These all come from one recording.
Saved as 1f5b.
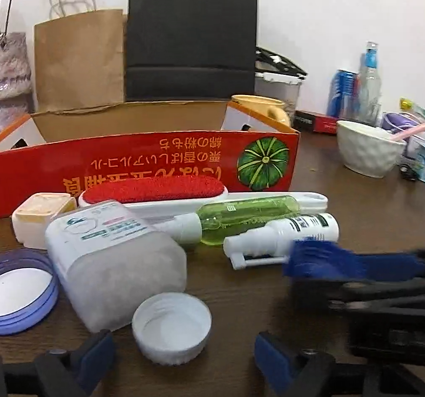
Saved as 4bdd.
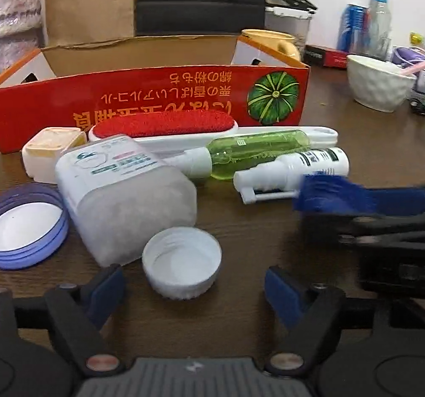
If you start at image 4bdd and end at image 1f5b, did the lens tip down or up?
up
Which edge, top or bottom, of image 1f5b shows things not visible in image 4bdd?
top
